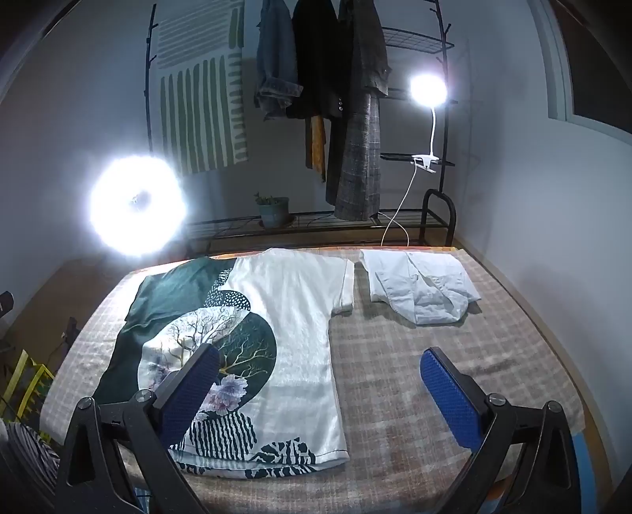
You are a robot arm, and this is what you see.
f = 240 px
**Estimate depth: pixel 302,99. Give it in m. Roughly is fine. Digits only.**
0.67

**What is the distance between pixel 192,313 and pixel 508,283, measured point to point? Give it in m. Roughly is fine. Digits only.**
1.38

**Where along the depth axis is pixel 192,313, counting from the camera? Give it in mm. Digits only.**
488

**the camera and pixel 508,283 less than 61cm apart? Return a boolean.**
false

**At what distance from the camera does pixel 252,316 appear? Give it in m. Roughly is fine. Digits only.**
0.48

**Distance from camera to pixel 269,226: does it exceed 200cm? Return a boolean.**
false

